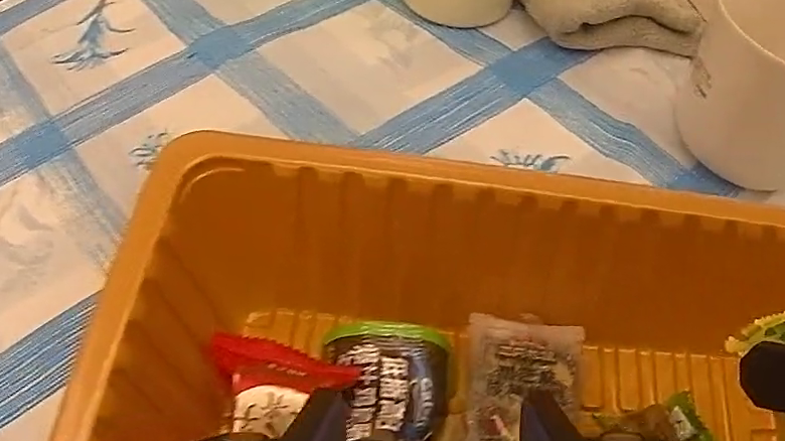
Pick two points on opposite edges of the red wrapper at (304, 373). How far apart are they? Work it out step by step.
Actual span ≈ 4.9 cm
Edges: (213, 361), (357, 381)
Span in pixels = √((357 − 213)² + (381 − 361)²) = 145 px
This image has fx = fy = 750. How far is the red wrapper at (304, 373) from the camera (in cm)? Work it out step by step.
Depth = focal length × actual span ÷ span in pixels = 750 × 4.9 ÷ 145 = 25.3 cm
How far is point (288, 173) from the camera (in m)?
0.254
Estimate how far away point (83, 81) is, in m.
0.365
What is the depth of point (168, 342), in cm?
22.8
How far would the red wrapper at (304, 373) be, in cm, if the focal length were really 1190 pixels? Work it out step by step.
Depth = focal length × actual span ÷ span in pixels = 1190 × 4.9 ÷ 145 = 40.2 cm
